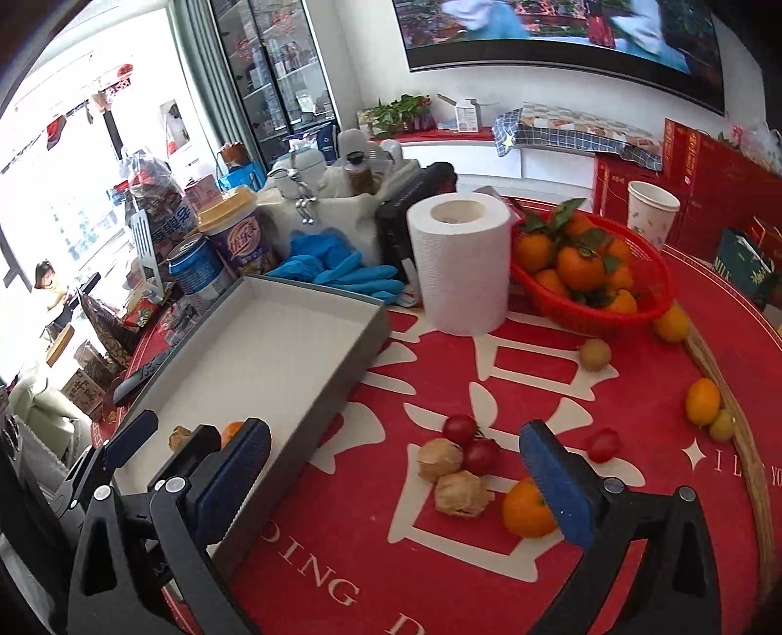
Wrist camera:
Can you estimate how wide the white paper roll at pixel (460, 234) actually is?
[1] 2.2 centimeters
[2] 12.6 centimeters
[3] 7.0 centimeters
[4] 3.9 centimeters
[3] 7.0 centimeters

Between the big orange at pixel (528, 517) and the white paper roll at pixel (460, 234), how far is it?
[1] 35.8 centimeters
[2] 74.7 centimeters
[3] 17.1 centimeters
[3] 17.1 centimeters

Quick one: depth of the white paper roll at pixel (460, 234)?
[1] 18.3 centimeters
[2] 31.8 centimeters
[1] 18.3 centimeters

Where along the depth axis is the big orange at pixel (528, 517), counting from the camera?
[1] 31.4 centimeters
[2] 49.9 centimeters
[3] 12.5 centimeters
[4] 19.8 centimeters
[3] 12.5 centimeters

